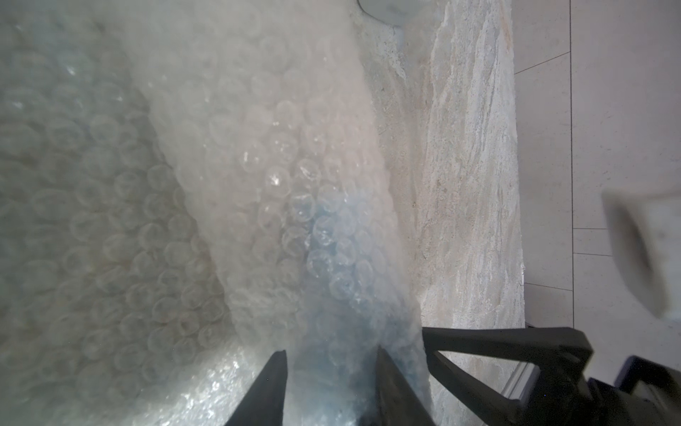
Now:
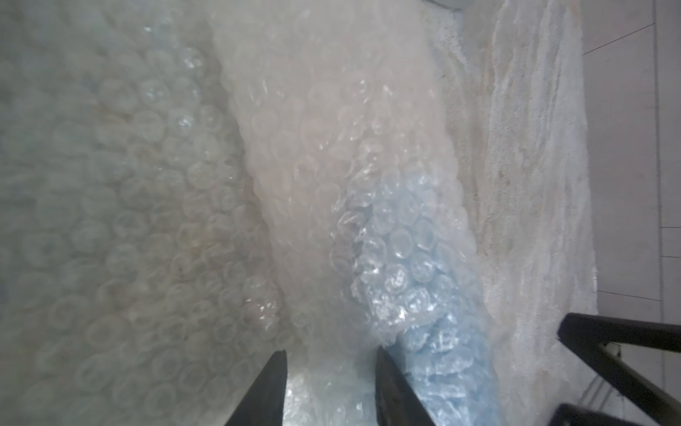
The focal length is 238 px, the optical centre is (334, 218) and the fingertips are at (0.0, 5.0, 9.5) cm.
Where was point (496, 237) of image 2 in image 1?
[433, 241]
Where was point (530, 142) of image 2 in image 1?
[466, 153]
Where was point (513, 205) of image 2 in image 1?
[450, 210]
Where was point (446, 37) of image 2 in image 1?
[386, 51]
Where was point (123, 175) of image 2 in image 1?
[37, 187]
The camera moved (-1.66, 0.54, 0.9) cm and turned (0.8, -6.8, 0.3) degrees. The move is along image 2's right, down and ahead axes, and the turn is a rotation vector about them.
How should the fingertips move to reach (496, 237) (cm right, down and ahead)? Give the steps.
Same point in image 1: (433, 241)
Lens distortion: small
Without the rotation = (433, 241) rotated by (-0.8, 6.8, -0.3) degrees = (468, 245)
Parallax in x = 468 - 496 = -28 px
Pixels from centre = 468 - 334 = 134 px
Depth = (focal length * move right - pixels from centre * move ahead) / parallax = (238 * (-1.66) - 134 * 0.9) / (-28) = (-395.08 - 120.6) / (-28) = -515.68 / (-28) = 18.4 cm
Right of the camera = (x - centre x) * depth / focal length = (496 - 334) * 18.4 / 238 = 12.5 cm
Down from the camera = (y - centre y) * depth / focal length = (237 - 218) * 18.4 / 238 = 1.5 cm
From the fingertips = (right, down, depth) - fingertips = (12.5, 1.5, 18.4) - (0.0, 5.0, 9.5) = (12.5, -3.5, 8.9) cm
Would closing now pinch that exact spot? no
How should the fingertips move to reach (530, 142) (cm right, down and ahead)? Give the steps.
Same point in image 1: (466, 153)
Lens distortion: small
Without the rotation = (466, 153) rotated by (-0.8, 6.8, -0.3) degrees = (505, 151)
Parallax in x = 505 - 530 = -25 px
Pixels from centre = 505 - 334 = 171 px
Depth = (focal length * move right - pixels from centre * move ahead) / parallax = (238 * (-1.66) - 171 * 0.9) / (-25) = (-395.08 - 153.9) / (-25) = -548.98 / (-25) = 22.0 cm
Right of the camera ≈ 18.2 cm
Down from the camera ≈ -6.6 cm
From the fingertips = (right, down, depth) - fingertips = (18.2, -6.6, 22.0) - (0.0, 5.0, 9.5) = (18.2, -11.6, 12.5) cm
Would closing now pinch that exact spot? no
